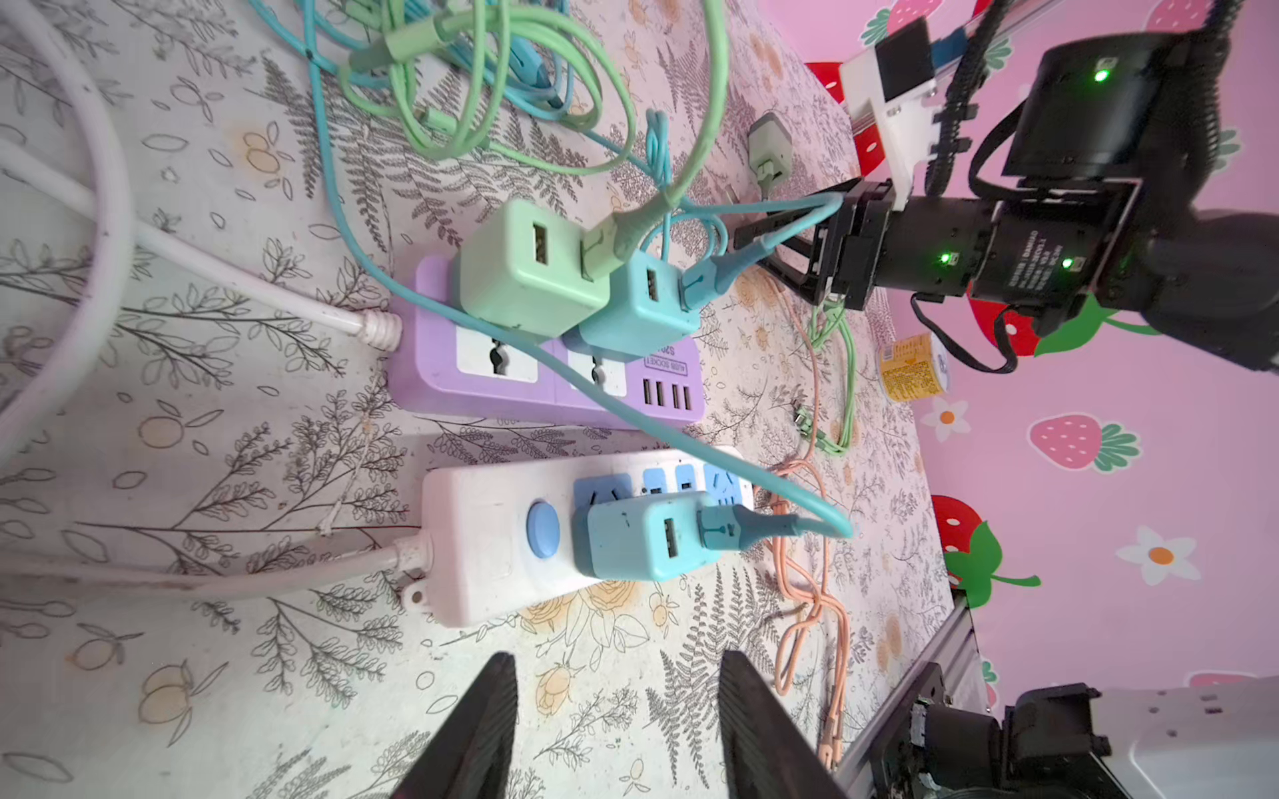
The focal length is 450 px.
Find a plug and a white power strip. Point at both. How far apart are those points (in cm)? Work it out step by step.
Plug: at (526, 289), depth ~ 13.8 cm
White power strip: at (486, 572), depth ~ 15.5 cm
Gap in the image plane ~ 8.9 cm
Depth gap = 15.5 - 13.8 = 1.7 cm
Total distance = sqrt(gap in the image plane**2 + depth gap**2) = sqrt(8.9**2 + 1.7**2) = 9.1 cm
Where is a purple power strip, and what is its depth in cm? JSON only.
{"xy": [428, 384], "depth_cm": 15.4}
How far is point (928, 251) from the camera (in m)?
0.286
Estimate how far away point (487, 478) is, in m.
0.162
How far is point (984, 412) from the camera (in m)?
0.639
